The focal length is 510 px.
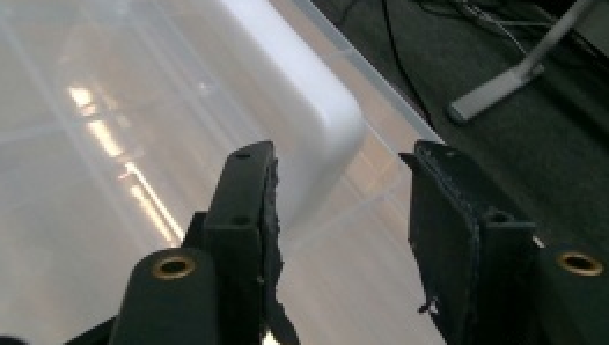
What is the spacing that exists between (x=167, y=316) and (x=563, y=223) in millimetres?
1518

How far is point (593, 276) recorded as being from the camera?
0.067 metres

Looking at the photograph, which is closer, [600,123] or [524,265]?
[524,265]

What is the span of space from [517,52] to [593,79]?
0.313 meters

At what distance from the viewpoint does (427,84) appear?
5.010 ft

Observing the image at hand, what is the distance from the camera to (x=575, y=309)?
6.1 cm

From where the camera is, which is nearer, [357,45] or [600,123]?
[357,45]

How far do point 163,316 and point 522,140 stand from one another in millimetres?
1615

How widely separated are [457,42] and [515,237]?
5.727 ft

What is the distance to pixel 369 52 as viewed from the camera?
5.025 ft

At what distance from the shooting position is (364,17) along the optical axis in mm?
1613

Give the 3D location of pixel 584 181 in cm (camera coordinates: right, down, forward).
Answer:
(83.6, 2.7, 150.2)

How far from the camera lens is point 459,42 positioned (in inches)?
66.61

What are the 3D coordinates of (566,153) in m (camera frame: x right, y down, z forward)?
(0.805, -0.058, 1.545)

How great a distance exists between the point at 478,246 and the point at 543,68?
1853 millimetres

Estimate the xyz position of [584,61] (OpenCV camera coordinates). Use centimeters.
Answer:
(104.5, -41.5, 185.2)

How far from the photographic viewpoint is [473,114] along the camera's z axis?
148.2 centimetres

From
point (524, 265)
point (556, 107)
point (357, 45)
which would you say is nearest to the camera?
point (524, 265)

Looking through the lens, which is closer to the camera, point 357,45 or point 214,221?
point 214,221

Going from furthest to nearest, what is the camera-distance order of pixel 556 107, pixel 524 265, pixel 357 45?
pixel 556 107 → pixel 357 45 → pixel 524 265

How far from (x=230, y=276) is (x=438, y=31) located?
5.764ft

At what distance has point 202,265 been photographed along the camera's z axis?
0.230 ft

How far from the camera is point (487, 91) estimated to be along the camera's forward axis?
1551mm
